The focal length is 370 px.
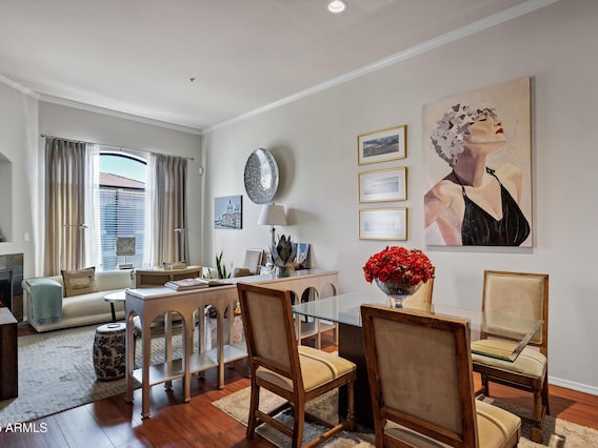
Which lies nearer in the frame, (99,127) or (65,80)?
(65,80)

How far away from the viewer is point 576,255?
8.85 feet

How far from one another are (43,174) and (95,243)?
1201 millimetres

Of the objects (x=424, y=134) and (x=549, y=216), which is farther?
(x=424, y=134)

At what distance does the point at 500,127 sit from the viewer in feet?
9.91

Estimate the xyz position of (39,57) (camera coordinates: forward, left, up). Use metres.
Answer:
(3.97, 2.76, 1.78)

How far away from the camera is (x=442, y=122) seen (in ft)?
11.1

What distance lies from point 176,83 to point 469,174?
3.64 m

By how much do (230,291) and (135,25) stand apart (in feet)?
8.20

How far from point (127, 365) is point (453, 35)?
3.90 meters

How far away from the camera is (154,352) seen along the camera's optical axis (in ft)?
12.4

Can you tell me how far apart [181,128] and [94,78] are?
2.16 m

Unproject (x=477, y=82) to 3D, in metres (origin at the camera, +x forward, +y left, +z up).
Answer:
(3.20, -1.59, 1.26)

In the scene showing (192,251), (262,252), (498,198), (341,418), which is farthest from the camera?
(192,251)

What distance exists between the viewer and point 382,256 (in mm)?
2267

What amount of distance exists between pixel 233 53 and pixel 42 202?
3.50 metres

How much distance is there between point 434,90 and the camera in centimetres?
350

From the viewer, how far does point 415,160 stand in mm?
3645

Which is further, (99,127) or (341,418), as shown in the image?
(99,127)

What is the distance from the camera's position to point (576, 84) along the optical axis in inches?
106

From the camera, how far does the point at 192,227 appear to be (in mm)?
6776

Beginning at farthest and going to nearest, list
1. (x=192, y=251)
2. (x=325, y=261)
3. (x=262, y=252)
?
1. (x=192, y=251)
2. (x=262, y=252)
3. (x=325, y=261)

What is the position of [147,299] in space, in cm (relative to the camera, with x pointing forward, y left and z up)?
(254, 103, -52)
